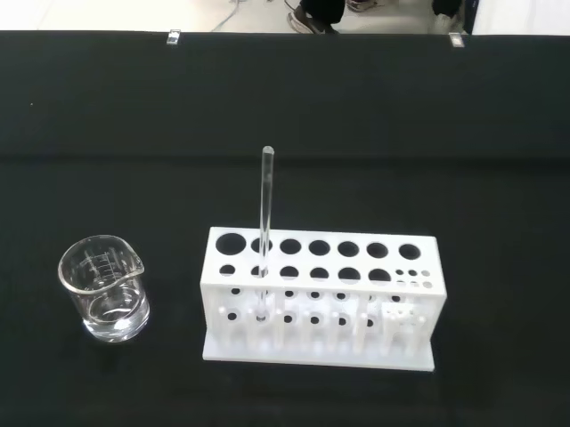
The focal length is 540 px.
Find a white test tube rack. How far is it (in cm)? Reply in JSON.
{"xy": [359, 302], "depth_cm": 51.1}
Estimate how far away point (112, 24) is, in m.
2.273
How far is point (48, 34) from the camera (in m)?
0.963
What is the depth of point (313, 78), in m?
0.890
